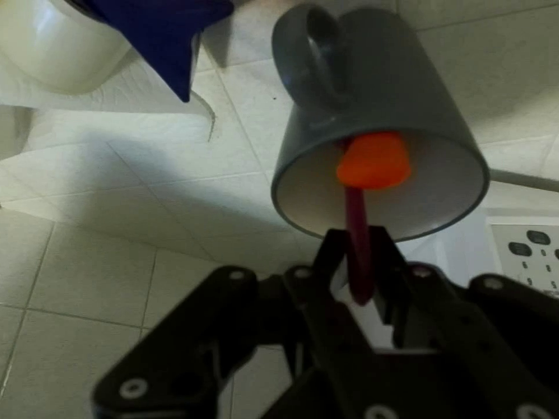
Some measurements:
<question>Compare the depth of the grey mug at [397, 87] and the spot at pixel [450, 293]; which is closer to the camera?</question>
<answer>spot at pixel [450, 293]</answer>
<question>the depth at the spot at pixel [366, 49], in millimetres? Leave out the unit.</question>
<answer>191</answer>
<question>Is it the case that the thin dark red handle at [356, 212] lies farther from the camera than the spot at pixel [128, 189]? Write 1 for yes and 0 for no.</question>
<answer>0</answer>
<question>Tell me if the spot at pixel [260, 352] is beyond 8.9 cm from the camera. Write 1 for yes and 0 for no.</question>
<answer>1</answer>
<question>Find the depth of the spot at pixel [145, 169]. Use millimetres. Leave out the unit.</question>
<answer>354</answer>
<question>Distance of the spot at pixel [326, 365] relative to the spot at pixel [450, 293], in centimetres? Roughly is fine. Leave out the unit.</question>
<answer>5</answer>
